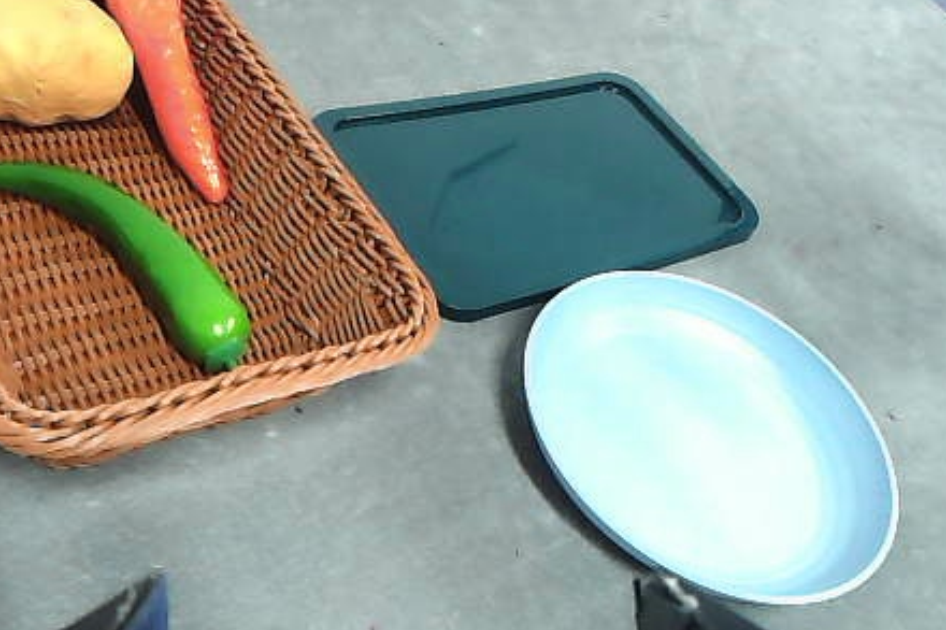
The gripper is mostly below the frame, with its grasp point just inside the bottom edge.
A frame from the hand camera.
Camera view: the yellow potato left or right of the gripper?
left
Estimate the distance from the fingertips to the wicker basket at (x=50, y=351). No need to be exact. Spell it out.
thirty-two centimetres
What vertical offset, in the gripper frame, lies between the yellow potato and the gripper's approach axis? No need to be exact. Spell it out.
up seven centimetres
